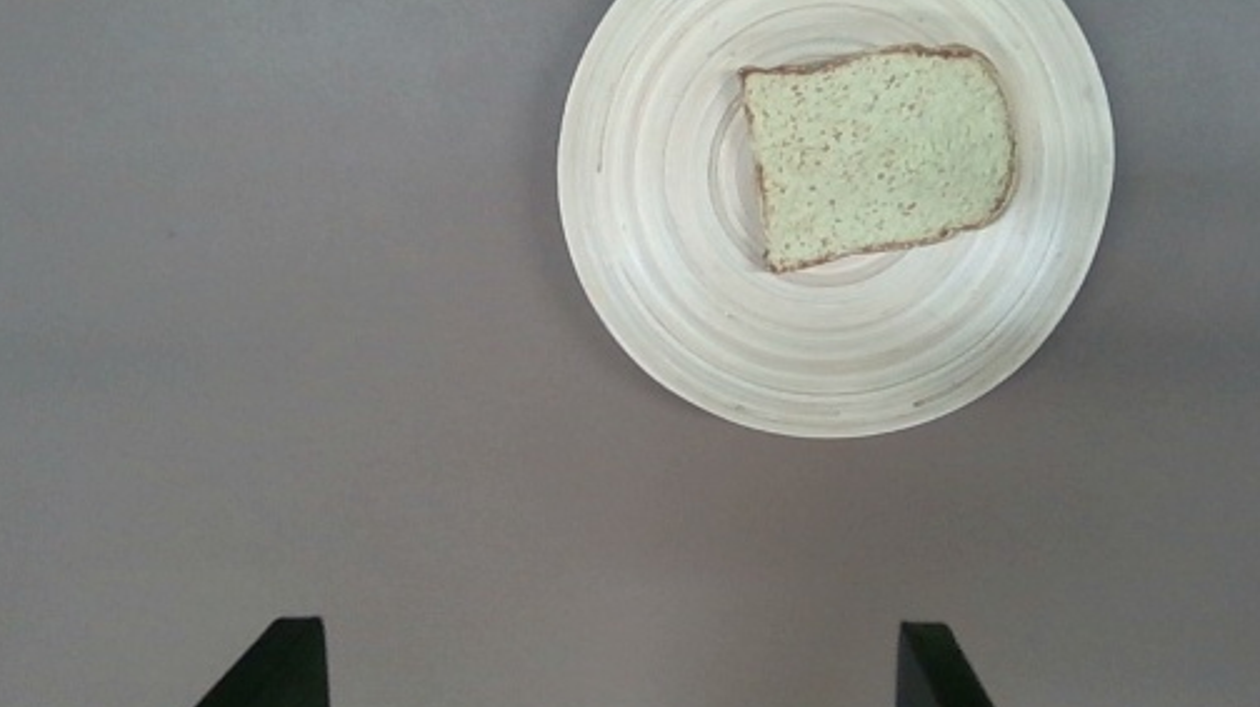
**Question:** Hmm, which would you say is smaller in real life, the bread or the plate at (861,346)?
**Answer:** The bread

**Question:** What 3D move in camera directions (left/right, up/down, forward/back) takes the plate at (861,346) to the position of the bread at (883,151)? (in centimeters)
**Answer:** Right by 0.6 cm, up by 10.9 cm, back by 3.4 cm

